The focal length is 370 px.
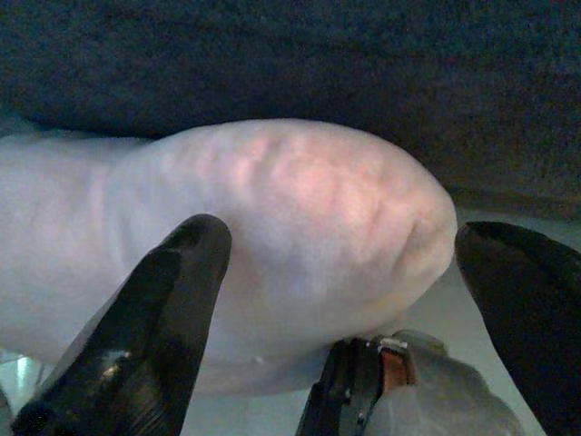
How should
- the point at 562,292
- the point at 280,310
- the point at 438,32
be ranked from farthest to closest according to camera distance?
the point at 280,310, the point at 438,32, the point at 562,292

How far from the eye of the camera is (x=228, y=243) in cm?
10.3

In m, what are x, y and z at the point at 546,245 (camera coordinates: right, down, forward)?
(0.054, 0.007, 0.075)

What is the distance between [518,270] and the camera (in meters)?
0.076

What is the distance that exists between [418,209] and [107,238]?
0.123 meters

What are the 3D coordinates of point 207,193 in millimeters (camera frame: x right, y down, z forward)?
(-26, -6, 119)

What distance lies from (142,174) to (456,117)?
0.385 ft

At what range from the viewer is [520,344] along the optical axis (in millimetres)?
76

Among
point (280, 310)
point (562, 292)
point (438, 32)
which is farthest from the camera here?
point (280, 310)

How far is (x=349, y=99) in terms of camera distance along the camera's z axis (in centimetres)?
12.3

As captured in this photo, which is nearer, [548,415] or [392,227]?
[548,415]

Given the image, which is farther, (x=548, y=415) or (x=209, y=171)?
(x=209, y=171)

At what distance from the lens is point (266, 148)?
0.114 meters

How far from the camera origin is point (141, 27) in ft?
0.370

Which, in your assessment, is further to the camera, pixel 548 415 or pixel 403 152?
pixel 403 152

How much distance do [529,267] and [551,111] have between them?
71 millimetres

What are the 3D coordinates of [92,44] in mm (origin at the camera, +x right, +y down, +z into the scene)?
(-67, -57, 124)

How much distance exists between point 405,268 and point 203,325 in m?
0.070

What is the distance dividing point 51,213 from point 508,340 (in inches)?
7.20

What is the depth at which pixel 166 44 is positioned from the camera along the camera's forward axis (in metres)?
0.117

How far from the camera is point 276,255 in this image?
113mm

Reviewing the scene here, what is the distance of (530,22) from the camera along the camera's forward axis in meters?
0.087

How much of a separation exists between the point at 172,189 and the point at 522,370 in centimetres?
11.2
